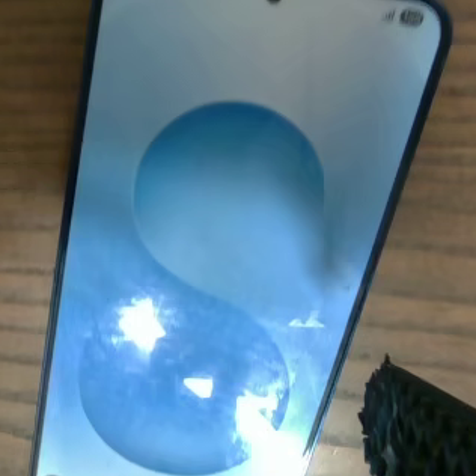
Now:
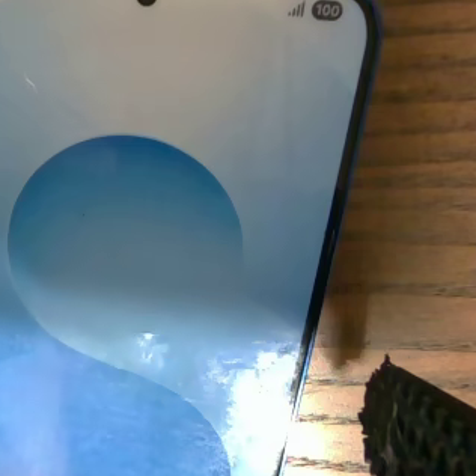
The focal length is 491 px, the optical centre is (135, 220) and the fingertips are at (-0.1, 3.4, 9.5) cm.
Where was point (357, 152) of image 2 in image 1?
[421, 137]
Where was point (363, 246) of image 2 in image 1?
[415, 211]
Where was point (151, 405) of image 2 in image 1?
[233, 330]
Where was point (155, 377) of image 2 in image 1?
[239, 306]
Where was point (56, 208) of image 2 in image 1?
[180, 157]
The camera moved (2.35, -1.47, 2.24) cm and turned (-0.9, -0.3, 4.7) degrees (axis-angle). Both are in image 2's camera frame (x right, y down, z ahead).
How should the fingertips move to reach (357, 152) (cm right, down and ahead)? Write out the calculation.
In image 1: (421, 137)
Lens distortion: small
Corrected for the turn = (421, 137) rotated by (0.9, 0.3, -4.7) degrees = (417, 105)
Parallax in x = 417 - 357 = 60 px
Pixels from centre = 417 - 135 = 282 px
Depth = (focal length * move right - pixels from centre * move ahead) / parallax = (491 * 2.35 - 282 * 2.24) / 60 = (1153.85 - 631.68) / 60 = 522.17 / 60 = 8.7 cm
Right of the camera = (x - centre x) * depth / focal length = (357 - 135) * 8.7 / 491 = 3.9 cm
Down from the camera = (y - centre y) * depth / focal length = (152 - 220) * 8.7 / 491 = -1.2 cm
Offset = (right, down, depth) - fingertips = (3.9, -1.2, 8.7) - (-0.1, 3.4, 9.5) = (4.0, -4.6, -0.8) cm
Is that point where the fingertips would close? no
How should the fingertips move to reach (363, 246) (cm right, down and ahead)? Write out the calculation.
In image 1: (415, 211)
Lens distortion: small
Corrected for the turn = (415, 211) rotated by (0.9, 0.3, -4.7) degrees = (417, 180)
Parallax in y = 180 - 246 = -66 px
Pixels from centre = 180 - 220 = -40 px
Depth = (focal length * move down - pixels from centre * move ahead) / parallax = (491 * (-1.47) - (-40) * 2.24) / (-66) = (-721.77 - (-89.6)) / (-66) = -632.17 / (-66) = 9.6 cm
Right of the camera = (x - centre x) * depth / focal length = (363 - 135) * 9.6 / 491 = 4.5 cm
Down from the camera = (y - centre y) * depth / focal length = (246 - 220) * 9.6 / 491 = 0.5 cm
Offset = (right, down, depth) - fingertips = (4.5, 0.5, 9.6) - (-0.1, 3.4, 9.5) = (4.6, -2.9, 0.1) cm
Is that point where the fingertips would close? no
